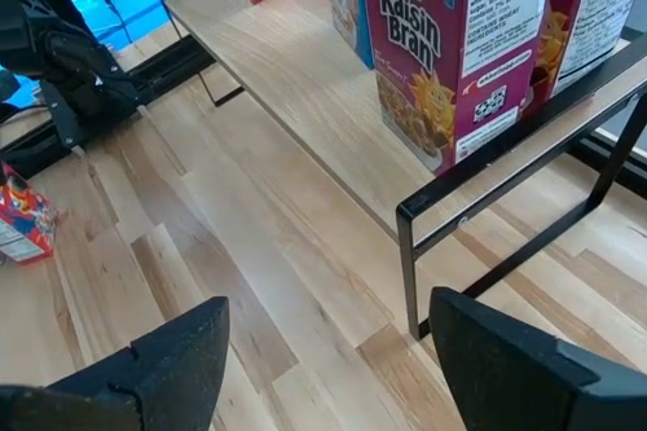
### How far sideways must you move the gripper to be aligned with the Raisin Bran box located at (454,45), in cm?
It's 5.3 cm right.

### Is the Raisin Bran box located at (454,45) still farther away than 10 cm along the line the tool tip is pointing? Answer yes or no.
no

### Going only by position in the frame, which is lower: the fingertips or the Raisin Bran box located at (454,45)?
In the frame, the fingertips appear lower than the Raisin Bran box located at (454,45).

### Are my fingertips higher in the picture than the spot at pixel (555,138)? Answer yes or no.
No.

